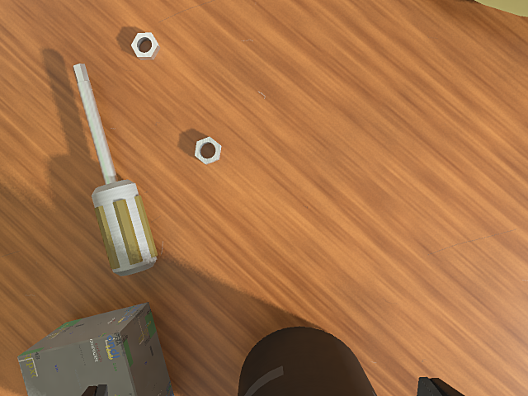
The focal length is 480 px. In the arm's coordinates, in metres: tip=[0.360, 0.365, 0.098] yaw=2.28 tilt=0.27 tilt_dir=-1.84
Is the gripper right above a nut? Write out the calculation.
Nut: pixel (199, 149)
Going straight down, the gripper lands at: (263, 282)
Gap right in the image ≈ -0.033 m
Gap up in the image ≈ 0.072 m
Image right, in the arm's axes = (cos(yaw), sin(yaw)) = (cos(2.28), sin(2.28)) = (-0.651, 0.759)
Image up, in the arm's axes = (-sin(yaw), cos(yaw)) = (-0.759, -0.651)
Move = gap right * image right + gap up * image up = -0.033 * (-0.651, 0.759) + 0.072 * (-0.759, -0.651) = (-0.033, -0.072) m
Target = tip + move = (0.360, 0.365) + (-0.033, -0.072) = (0.327, 0.293) m
Distance to move = sqrt((-0.033)^2 + (-0.072)^2) = 0.079 m
Lined up (within 0.02 m)? 0.079 >= 0.02, so no
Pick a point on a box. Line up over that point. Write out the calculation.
Box: pixel (99, 356)
Going straight down, the gripper lands at: (263, 282)
Gap right in the image ≈ -0.073 m
Gap up in the image ≈ -0.023 m
Image right, in the arm's axes = (cos(yaw), sin(yaw)) = (cos(2.28), sin(2.28)) = (-0.651, 0.759)
Image up, in the arm's axes = (-sin(yaw), cos(yaw)) = (-0.759, -0.651)
Move = gap right * image right + gap up * image up = -0.073 * (-0.651, 0.759) + (-0.023) * (-0.759, -0.651) = (0.065, -0.040) m
Target = tip + move = (0.360, 0.365) + (0.065, -0.040) = (0.425, 0.325) m
Distance to move = sqrt(0.065^2 + (-0.040)^2) = 0.076 m
Lined up to begin with (within 0.02 m)? 0.076 >= 0.02, so no
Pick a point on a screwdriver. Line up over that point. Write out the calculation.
Screwdriver: pixel (116, 199)
Going straight down, the gripper lands at: (263, 282)
Gap right in the image ≈ -0.073 m
Gap up in the image ≈ 0.047 m
Image right, in the arm's axes = (cos(yaw), sin(yaw)) = (cos(2.28), sin(2.28)) = (-0.651, 0.759)
Image up, in the arm's axes = (-sin(yaw), cos(yaw)) = (-0.759, -0.651)
Move = gap right * image right + gap up * image up = -0.073 * (-0.651, 0.759) + 0.047 * (-0.759, -0.651) = (0.012, -0.086) m
Target = tip + move = (0.360, 0.365) + (0.012, -0.086) = (0.372, 0.279) m
Distance to move = sqrt(0.012^2 + (-0.086)^2) = 0.087 m
Lined up to begin with (within 0.02 m)? 0.087 >= 0.02, so no
